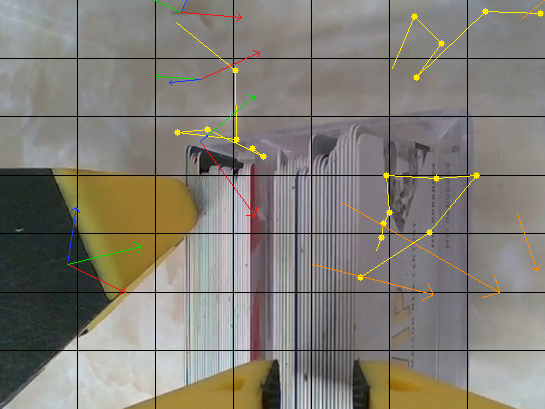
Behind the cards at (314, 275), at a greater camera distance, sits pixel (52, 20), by 18 cm.
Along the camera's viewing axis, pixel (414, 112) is 17 cm out.
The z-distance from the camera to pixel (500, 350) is 15 cm.
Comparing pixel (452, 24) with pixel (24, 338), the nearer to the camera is pixel (24, 338).
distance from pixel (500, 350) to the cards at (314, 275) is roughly 8 cm
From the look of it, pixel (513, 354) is 15 cm from the camera.
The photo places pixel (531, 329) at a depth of 15 cm.
